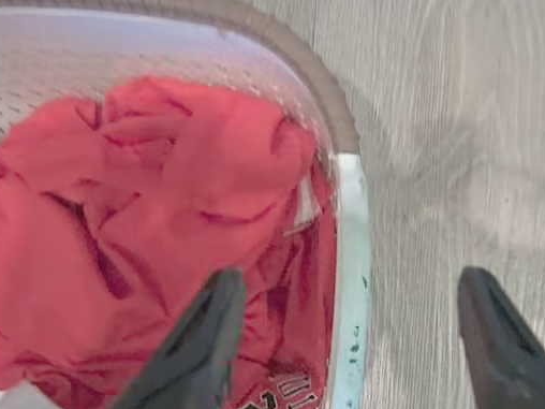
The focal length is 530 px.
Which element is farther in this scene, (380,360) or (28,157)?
(380,360)

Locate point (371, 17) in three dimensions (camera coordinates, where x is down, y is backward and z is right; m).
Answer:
(-0.135, -0.374, 0.071)

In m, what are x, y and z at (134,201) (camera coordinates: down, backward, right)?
(-0.002, -0.305, -0.075)

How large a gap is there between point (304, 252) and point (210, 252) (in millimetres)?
56

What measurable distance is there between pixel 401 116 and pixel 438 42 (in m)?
0.06

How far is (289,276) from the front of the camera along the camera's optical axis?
324 millimetres

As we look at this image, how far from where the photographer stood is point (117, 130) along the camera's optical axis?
309mm

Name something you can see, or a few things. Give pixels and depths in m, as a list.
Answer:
- jersey (109, 220): 0.308 m

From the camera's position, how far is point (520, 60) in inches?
13.82

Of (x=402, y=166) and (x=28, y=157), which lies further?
(x=402, y=166)

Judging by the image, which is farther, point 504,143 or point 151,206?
point 504,143

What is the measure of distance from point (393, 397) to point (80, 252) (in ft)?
0.72

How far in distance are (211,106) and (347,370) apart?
0.15 m

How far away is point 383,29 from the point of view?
37.2cm

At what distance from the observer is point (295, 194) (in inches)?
11.64

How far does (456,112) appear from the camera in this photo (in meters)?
0.36

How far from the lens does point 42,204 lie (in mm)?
323

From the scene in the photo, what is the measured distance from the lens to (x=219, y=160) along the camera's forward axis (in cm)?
28.2
